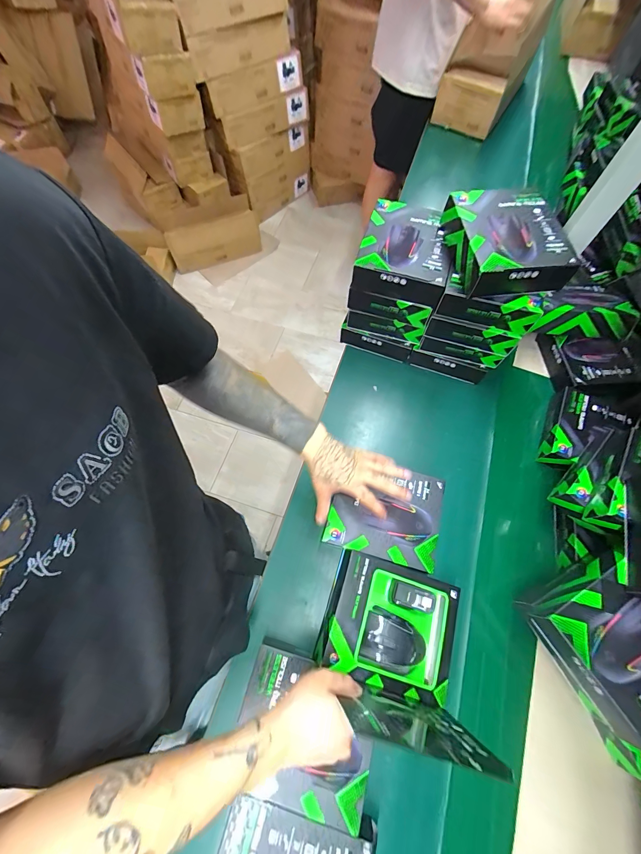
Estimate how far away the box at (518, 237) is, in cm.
54.8
